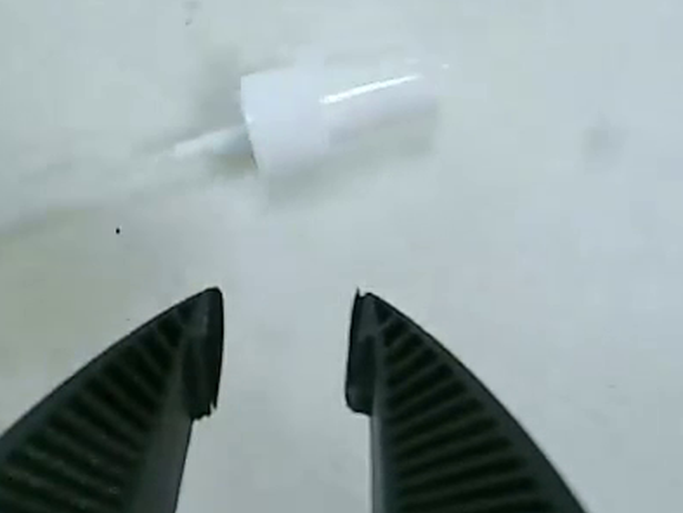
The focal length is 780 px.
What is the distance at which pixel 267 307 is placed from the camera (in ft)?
0.630

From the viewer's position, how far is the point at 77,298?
0.627 feet

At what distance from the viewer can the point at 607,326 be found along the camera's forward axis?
0.637 ft

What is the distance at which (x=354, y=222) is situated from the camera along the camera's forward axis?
186mm

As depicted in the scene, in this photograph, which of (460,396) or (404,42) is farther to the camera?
(404,42)

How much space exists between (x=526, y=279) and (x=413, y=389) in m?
0.086

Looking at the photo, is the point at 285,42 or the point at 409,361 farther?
the point at 285,42

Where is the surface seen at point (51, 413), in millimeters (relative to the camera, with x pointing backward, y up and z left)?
(-99, -20, 38)

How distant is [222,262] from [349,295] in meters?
0.032

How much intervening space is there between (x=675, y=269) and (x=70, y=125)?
0.146 meters

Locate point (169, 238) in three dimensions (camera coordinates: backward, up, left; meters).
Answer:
(-0.187, 0.004, 0.042)

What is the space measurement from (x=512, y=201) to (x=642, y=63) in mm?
41

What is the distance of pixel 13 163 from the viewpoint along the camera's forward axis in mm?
181

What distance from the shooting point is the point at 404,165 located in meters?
0.182

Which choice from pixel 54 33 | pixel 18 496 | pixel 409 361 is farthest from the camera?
pixel 54 33

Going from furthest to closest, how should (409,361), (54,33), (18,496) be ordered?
(54,33), (409,361), (18,496)

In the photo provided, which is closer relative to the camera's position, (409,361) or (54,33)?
(409,361)

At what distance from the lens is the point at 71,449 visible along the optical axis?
95mm

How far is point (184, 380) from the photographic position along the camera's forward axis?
0.390ft

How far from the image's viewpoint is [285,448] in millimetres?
203

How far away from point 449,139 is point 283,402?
7.8 cm

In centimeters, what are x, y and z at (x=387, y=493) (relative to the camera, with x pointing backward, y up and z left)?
(-9.4, -2.8, -0.5)
